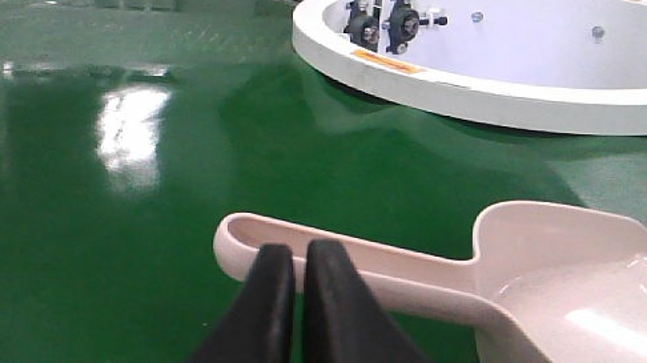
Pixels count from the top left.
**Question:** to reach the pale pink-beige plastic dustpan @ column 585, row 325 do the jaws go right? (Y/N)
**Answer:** Y

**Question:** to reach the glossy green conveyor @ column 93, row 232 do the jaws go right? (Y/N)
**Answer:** N

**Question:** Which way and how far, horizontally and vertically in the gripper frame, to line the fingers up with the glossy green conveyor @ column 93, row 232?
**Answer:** To line the gripper up with the glossy green conveyor @ column 93, row 232 in its own frame, it should move 0.129 meters to the left and 0.156 meters down.

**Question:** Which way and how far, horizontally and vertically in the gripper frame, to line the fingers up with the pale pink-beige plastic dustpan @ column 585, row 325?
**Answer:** The gripper should go 0.162 meters to the right and 0.168 meters down.

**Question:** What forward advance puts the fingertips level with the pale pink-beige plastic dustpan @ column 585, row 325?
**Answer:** It's 0.194 meters.

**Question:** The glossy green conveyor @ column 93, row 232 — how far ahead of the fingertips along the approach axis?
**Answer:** 0.278 meters.

